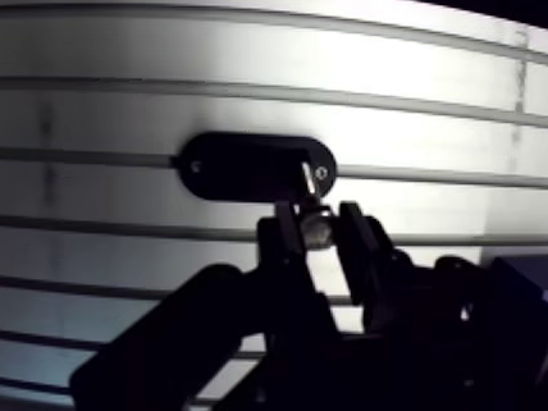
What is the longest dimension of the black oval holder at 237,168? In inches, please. About 4.2 inches.
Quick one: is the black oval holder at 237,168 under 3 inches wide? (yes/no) Yes.
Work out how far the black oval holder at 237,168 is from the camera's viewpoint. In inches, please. About 12.5 inches.
